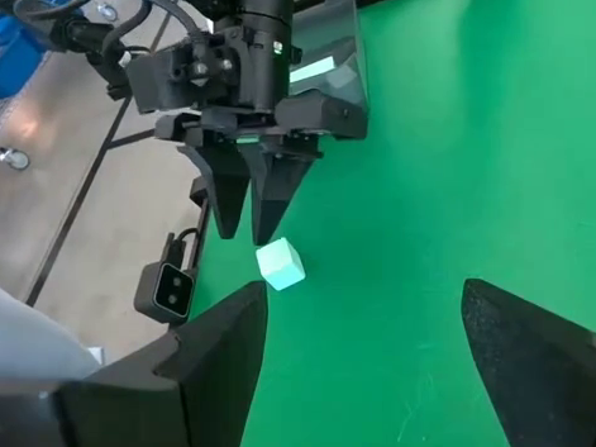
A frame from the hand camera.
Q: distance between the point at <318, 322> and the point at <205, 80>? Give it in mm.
204
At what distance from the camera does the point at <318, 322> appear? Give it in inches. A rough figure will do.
13
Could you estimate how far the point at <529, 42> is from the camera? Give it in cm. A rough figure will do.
40
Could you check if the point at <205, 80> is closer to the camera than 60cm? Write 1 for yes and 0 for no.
1
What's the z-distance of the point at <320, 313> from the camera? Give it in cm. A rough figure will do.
34
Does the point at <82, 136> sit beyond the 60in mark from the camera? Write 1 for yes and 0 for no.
1
